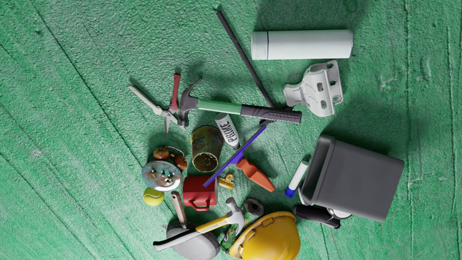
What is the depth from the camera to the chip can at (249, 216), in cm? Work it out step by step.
Opposite edges: (259, 202), (220, 247)
Actual size across the line of sight ≈ 20.0 cm
Apparent size = sqrt((259 - 220)^2 + (247 - 202)^2) = 60 px
Focal length ≈ 330 px
Distance = focal length * actual size / apparent size = 330 * 20.0 / 60 = 110.0 cm
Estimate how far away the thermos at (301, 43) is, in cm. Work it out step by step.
Opposite edges: (250, 45), (353, 43)
Actual size across the line of sight ≈ 24.1 cm
Apparent size = sqrt((353 - 250)^2 + (45 - 43)^2) = 103 px
Distance = focal length * actual size / apparent size = 330 * 24.1 / 103 = 77.2 cm
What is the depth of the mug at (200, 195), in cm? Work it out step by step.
Opposite edges: (182, 193), (217, 193)
Actual size across the line of sight ≈ 10.8 cm
Apparent size = 217 - 182 = 35 px
Distance = focal length * actual size / apparent size = 330 * 10.8 / 35 = 101.8 cm
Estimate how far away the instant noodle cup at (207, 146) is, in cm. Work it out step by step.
Opposite edges: (206, 125), (206, 172)
Actual size across the line of sight ≈ 13.0 cm
Apparent size = 172 - 125 = 47 px
Distance = focal length * actual size / apparent size = 330 * 13.0 / 47 = 91.3 cm
